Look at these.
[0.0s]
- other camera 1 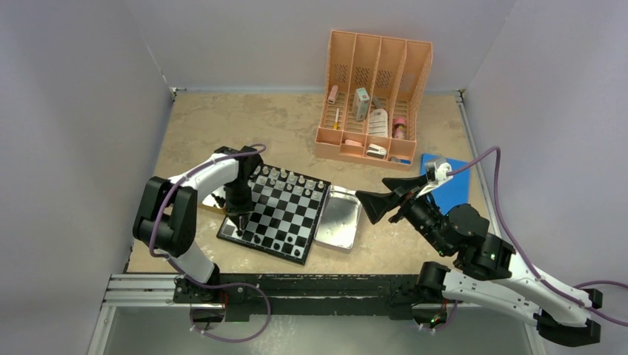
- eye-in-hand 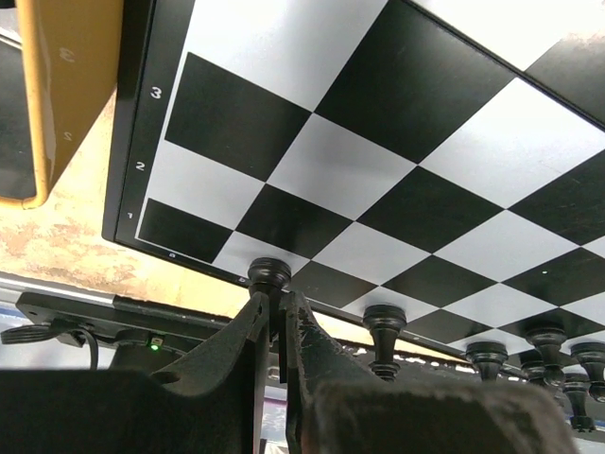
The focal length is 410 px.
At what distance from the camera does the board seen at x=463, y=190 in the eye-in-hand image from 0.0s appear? 113 millimeters
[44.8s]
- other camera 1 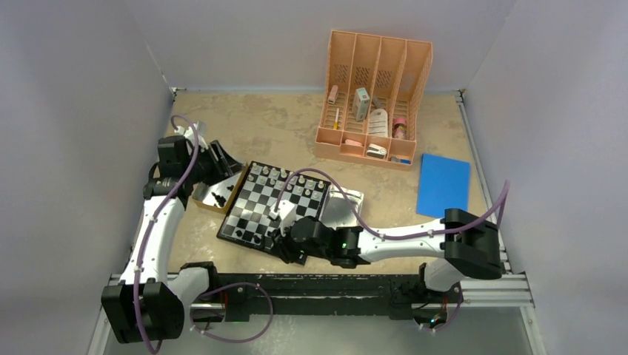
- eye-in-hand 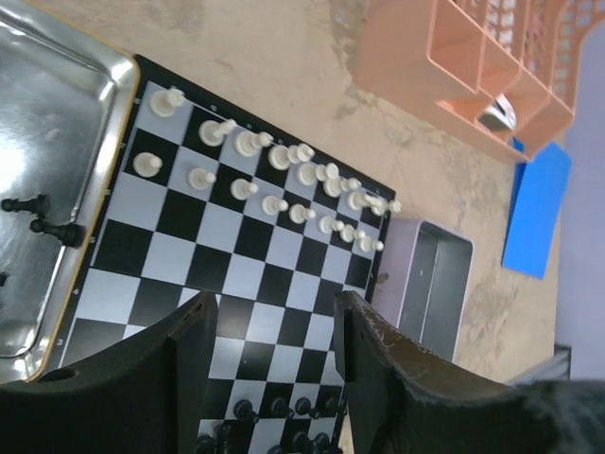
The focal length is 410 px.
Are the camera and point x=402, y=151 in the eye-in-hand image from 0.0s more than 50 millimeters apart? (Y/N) Y
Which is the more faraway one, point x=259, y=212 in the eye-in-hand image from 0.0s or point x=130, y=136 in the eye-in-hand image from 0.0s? Point x=259, y=212 in the eye-in-hand image from 0.0s
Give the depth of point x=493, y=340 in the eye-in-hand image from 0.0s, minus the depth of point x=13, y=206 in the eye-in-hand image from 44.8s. -42 millimeters
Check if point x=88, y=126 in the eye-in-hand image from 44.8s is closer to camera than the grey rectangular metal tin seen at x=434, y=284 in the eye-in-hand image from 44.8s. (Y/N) Y
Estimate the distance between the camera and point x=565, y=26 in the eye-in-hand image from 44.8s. 556 millimeters
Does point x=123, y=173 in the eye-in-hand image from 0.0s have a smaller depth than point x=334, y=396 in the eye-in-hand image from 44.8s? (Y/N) Y
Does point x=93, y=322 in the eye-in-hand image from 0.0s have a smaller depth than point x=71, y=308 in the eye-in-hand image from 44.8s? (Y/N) N
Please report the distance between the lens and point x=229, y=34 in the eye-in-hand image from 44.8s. 323 millimeters
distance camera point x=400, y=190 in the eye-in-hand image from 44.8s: 462 millimeters
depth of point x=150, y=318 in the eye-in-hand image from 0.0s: 279 millimeters
